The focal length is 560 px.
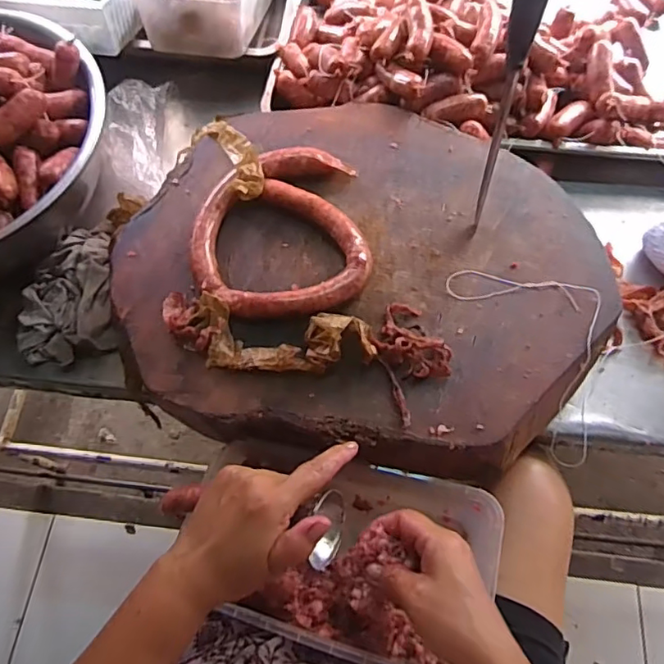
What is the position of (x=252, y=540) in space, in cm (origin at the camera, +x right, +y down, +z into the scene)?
(-5.5, 14.3, 38.2)

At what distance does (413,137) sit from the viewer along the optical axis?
1.985ft

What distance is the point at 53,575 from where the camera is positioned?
1.125m

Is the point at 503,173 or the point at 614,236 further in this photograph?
the point at 614,236

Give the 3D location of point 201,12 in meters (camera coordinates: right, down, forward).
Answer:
(-0.156, -0.382, 0.668)

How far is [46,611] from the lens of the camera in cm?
109.5

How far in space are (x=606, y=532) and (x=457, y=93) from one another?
999 millimetres

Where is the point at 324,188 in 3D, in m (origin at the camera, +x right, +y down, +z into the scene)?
(-0.008, -0.146, 0.570)

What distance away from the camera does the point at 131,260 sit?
1.763ft

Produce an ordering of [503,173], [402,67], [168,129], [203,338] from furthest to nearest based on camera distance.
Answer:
1. [168,129]
2. [402,67]
3. [503,173]
4. [203,338]

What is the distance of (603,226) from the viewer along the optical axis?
2.146 ft

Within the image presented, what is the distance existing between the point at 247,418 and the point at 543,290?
293mm

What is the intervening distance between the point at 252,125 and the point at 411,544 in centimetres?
45.1

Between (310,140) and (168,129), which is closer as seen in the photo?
(310,140)

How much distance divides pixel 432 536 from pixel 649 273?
0.412 metres

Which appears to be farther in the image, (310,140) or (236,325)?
(310,140)

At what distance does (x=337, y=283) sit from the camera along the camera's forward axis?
1.651 feet

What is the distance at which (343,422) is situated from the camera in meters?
0.469

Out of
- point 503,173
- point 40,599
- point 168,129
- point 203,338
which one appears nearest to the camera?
point 203,338

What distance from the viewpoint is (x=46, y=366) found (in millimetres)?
603

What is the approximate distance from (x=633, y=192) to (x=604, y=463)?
29.44 inches

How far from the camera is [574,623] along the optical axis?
106.5 centimetres

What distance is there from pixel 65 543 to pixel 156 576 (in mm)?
901
